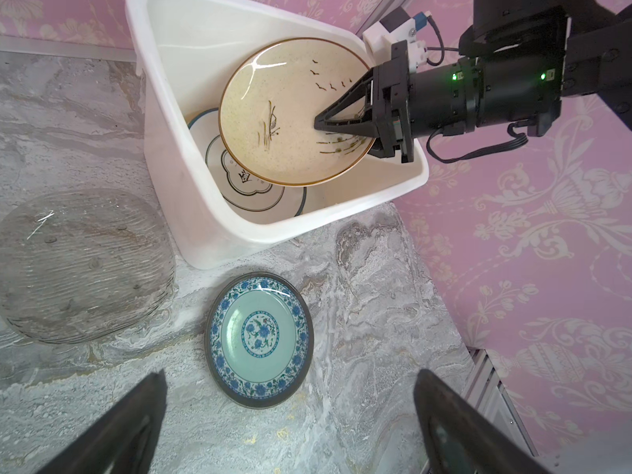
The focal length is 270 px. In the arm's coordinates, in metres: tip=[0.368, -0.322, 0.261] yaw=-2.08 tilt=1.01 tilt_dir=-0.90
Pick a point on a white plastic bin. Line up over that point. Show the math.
White plastic bin: pixel (194, 38)
Going straight down, the gripper lands at: (165, 373)
Error right in the image ~ -0.048 m, after correcting for the viewing angle (in raw pixels, the point is right of the landing spot)
Error up in the image ~ 0.291 m
Image right, in the arm's axes = (cos(yaw), sin(yaw)) = (cos(-2.08), sin(-2.08)) = (-0.487, -0.873)
Image up, in the arm's axes = (-sin(yaw), cos(yaw)) = (0.873, -0.487)
Move = error right * image right + error up * image up = -0.048 * (-0.487, -0.873) + 0.291 * (0.873, -0.487) = (0.277, -0.100) m
Target = tip + move = (0.368, -0.322) + (0.277, -0.100) = (0.645, -0.422) m
Length of the move = sqrt(0.277**2 + (-0.100)**2) = 0.294 m
Lined up to begin with (within 0.02 m)? 0.294 >= 0.02, so no
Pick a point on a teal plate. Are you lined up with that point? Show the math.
Teal plate: pixel (258, 334)
Going straight down, the gripper lands at: (165, 373)
Error right in the image ~ 0.104 m
Error up in the image ~ 0.041 m
Image right, in the arm's axes = (cos(yaw), sin(yaw)) = (cos(-2.08), sin(-2.08)) = (-0.487, -0.873)
Image up, in the arm's axes = (-sin(yaw), cos(yaw)) = (0.873, -0.487)
Move = error right * image right + error up * image up = 0.104 * (-0.487, -0.873) + 0.041 * (0.873, -0.487) = (-0.015, -0.111) m
Target = tip + move = (0.368, -0.322) + (-0.015, -0.111) = (0.353, -0.433) m
Length of the move = sqrt((-0.015)**2 + (-0.111)**2) = 0.112 m
Lined up (within 0.02 m)? 0.112 >= 0.02, so no
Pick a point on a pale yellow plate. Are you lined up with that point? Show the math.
Pale yellow plate: pixel (294, 76)
Going straight down, the gripper lands at: (165, 373)
Error right in the image ~ 0.065 m
Error up in the image ~ 0.302 m
Image right, in the arm's axes = (cos(yaw), sin(yaw)) = (cos(-2.08), sin(-2.08)) = (-0.487, -0.873)
Image up, in the arm's axes = (-sin(yaw), cos(yaw)) = (0.873, -0.487)
Move = error right * image right + error up * image up = 0.065 * (-0.487, -0.873) + 0.302 * (0.873, -0.487) = (0.232, -0.204) m
Target = tip + move = (0.368, -0.322) + (0.232, -0.204) = (0.600, -0.526) m
Length of the move = sqrt(0.232**2 + (-0.204)**2) = 0.309 m
Lined up (within 0.02 m)? 0.309 >= 0.02, so no
